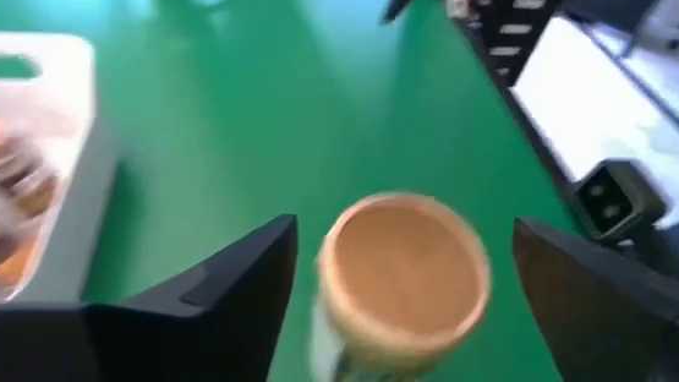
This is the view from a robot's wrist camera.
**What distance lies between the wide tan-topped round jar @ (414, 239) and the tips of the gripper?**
Around 46 millimetres, I'd say.

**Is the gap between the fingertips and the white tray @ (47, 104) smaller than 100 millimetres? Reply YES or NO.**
NO

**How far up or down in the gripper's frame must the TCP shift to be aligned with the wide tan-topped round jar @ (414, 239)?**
The gripper should go 24 millimetres down.

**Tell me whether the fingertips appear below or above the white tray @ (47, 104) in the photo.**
The fingertips appear below the white tray @ (47, 104) in the photo.

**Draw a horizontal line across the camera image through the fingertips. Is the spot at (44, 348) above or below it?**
In the camera image, the spot at (44, 348) is below the fingertips.

